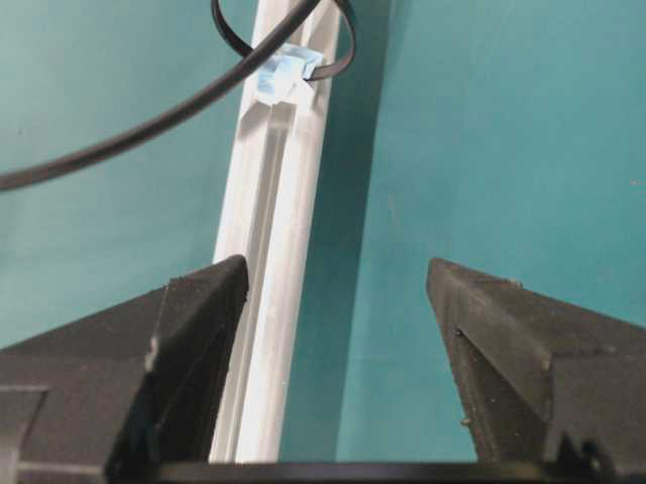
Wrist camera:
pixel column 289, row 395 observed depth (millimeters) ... 225
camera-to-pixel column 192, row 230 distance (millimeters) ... 233
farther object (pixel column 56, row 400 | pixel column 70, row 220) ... pixel column 70, row 220
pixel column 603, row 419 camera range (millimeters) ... 82
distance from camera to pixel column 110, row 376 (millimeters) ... 88
